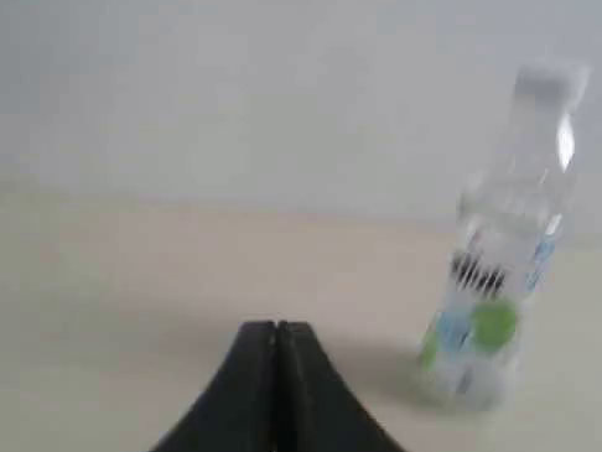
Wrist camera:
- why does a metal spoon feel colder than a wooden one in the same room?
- metal conducts heat away from your hand faster than wood does.
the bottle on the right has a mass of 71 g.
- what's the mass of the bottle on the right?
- the bottle's mass is 71 g.
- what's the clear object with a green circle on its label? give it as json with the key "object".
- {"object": "bottle"}
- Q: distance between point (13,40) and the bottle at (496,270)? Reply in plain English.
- Just about 513 millimeters.
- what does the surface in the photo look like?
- it's a plain, pale beige surface with a light grey background behind it.
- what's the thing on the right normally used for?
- it's normally used for holding a drink such as water.
